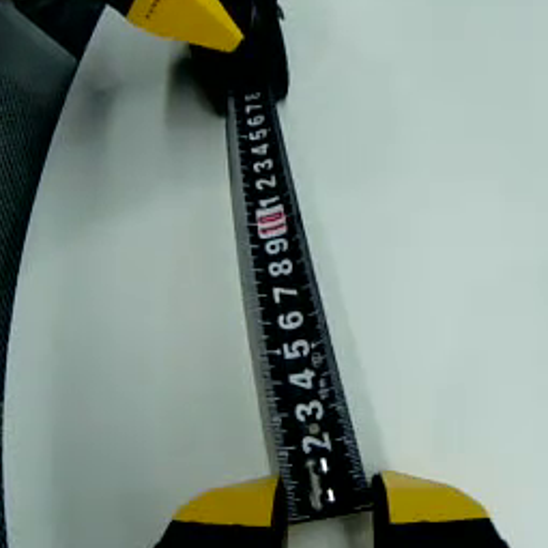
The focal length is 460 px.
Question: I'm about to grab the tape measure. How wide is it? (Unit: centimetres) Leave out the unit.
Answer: 2.4

